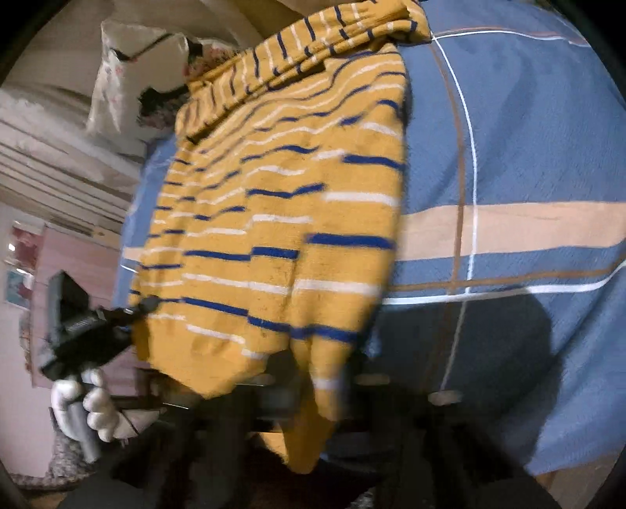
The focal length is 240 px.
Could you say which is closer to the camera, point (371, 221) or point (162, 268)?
point (371, 221)

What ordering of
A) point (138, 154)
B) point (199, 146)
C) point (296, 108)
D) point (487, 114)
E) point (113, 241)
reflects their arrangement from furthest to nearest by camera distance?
point (113, 241)
point (138, 154)
point (199, 146)
point (296, 108)
point (487, 114)

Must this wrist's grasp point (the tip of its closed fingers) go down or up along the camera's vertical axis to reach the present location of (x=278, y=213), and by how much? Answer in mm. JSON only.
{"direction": "up", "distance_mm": 68}

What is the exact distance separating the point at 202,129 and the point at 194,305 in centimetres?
23.3

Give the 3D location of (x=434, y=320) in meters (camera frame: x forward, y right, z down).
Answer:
(0.086, 0.051, 0.021)

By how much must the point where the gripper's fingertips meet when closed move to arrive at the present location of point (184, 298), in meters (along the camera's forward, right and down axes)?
(0.053, -0.105, -0.012)

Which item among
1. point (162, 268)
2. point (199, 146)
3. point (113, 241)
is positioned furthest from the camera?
point (113, 241)

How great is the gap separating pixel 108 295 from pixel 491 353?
196.8cm

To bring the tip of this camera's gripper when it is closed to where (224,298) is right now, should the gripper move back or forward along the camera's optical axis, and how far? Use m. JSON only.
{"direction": "forward", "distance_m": 0.028}

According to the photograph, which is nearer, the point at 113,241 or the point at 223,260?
the point at 223,260

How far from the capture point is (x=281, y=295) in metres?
0.119

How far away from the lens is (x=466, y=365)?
0.073 meters

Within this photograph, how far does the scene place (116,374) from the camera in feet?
4.104

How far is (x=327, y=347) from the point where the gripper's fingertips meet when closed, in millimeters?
34

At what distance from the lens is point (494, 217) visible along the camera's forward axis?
77 mm

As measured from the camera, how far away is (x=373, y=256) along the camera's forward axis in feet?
0.321

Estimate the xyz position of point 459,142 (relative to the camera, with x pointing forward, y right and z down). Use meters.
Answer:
(0.089, 0.074, -0.062)

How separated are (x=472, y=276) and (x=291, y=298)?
0.268ft

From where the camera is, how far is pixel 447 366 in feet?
0.258

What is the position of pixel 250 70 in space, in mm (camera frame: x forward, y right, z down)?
(220, -74, -249)

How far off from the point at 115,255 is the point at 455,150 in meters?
1.953

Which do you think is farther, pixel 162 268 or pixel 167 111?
pixel 167 111

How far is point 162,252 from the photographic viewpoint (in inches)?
8.79

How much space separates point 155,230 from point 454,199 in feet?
0.969

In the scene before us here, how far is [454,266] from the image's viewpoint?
0.278 ft

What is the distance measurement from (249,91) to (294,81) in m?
0.064

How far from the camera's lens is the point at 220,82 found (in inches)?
10.37
